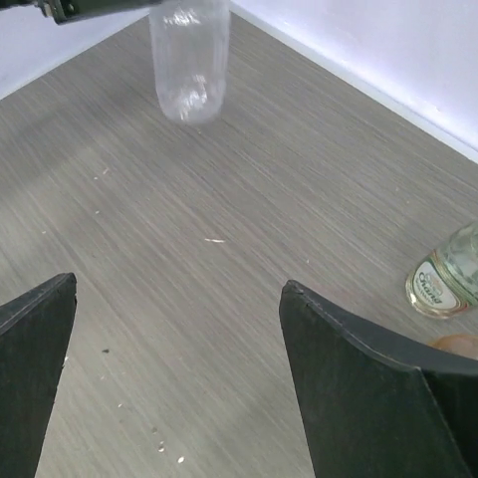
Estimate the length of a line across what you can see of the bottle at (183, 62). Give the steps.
Actual size ≈ 6.3 cm
Endpoints: (153, 62), (226, 62)
Apparent size = 226 - 153 = 73 px
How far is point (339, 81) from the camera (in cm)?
58.7
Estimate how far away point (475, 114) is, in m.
0.51
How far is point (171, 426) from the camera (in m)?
0.39
